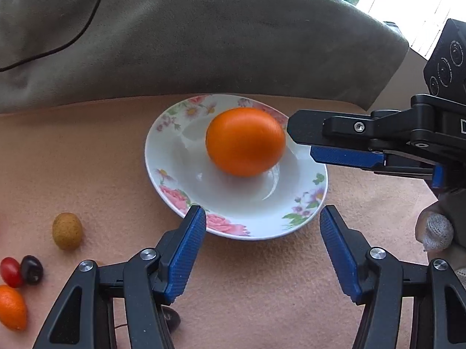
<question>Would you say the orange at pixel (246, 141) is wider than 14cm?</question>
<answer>no</answer>
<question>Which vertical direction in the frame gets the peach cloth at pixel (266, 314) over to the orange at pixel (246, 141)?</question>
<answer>up</answer>
